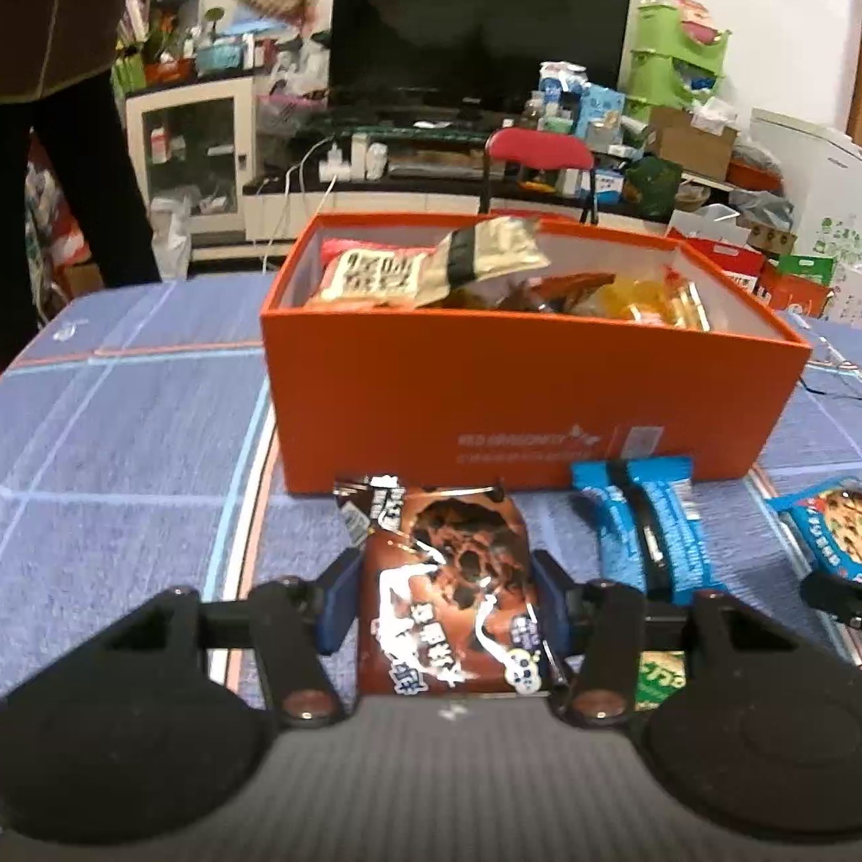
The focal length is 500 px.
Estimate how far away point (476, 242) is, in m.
0.256
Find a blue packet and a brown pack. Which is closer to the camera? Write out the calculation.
Blue packet: pixel (846, 538), depth ≈ 16.9 cm
Brown pack: pixel (446, 580), depth ≈ 12.9 cm
Depths: 12.9 < 16.9
Closer to the camera: brown pack
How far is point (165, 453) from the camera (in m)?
0.260
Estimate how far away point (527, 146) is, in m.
1.134
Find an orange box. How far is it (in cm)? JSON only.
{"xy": [435, 397], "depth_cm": 21.5}
